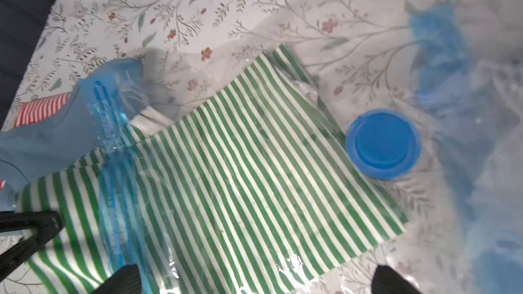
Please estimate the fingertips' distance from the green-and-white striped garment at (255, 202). 132 millimeters
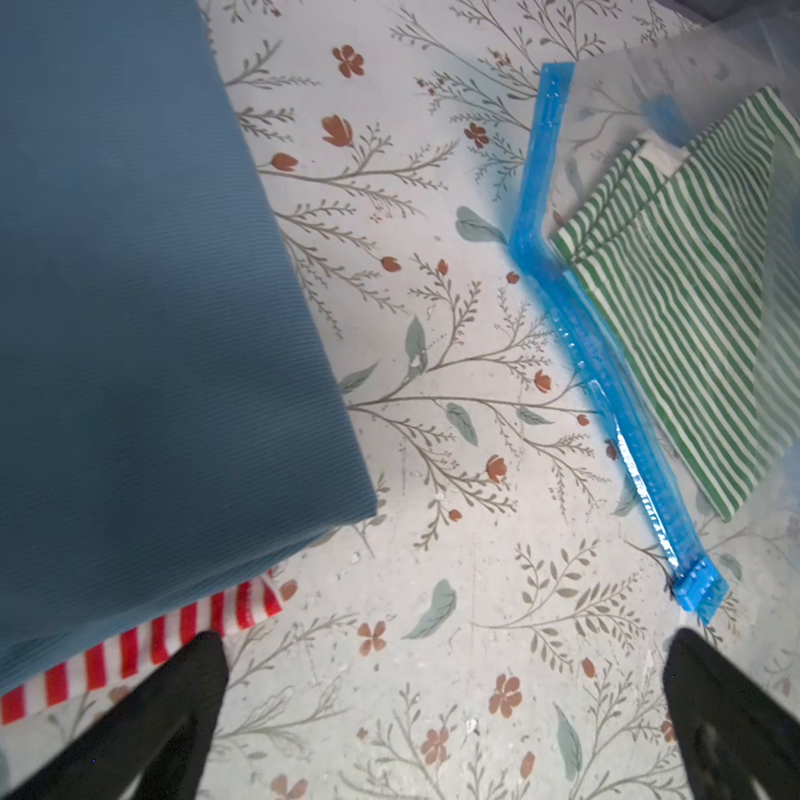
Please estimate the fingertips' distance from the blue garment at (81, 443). 107 millimeters
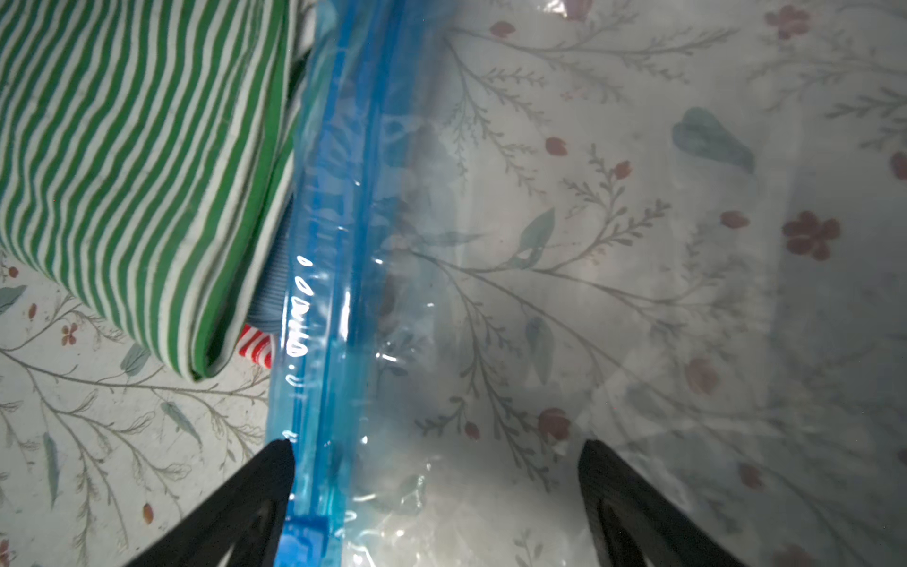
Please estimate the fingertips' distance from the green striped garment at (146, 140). 150 millimeters
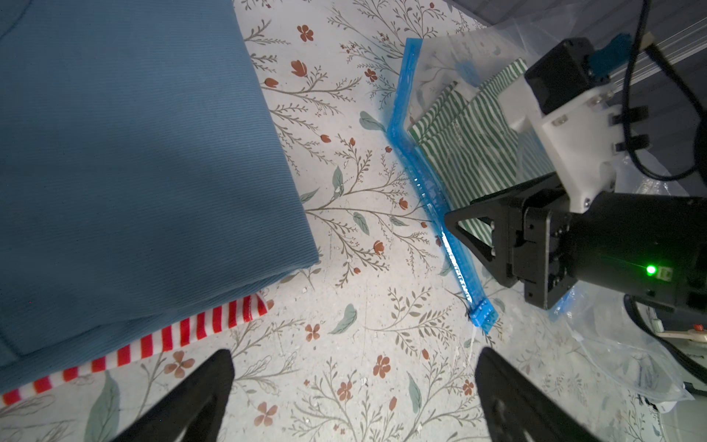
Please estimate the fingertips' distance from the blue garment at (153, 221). 115 millimeters
